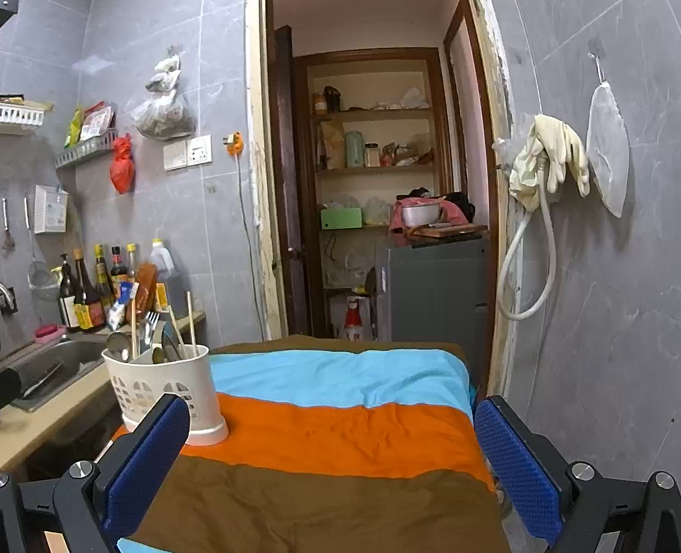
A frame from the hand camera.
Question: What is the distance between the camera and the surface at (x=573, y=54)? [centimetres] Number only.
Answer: 55.3

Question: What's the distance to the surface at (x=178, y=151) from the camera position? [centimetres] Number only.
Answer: 93.8

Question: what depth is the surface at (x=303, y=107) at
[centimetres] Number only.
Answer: 201.8

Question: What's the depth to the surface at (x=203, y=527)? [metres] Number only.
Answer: 0.256

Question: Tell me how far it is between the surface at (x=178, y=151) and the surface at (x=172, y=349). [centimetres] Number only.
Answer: 77.0

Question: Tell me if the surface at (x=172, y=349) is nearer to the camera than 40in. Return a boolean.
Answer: true

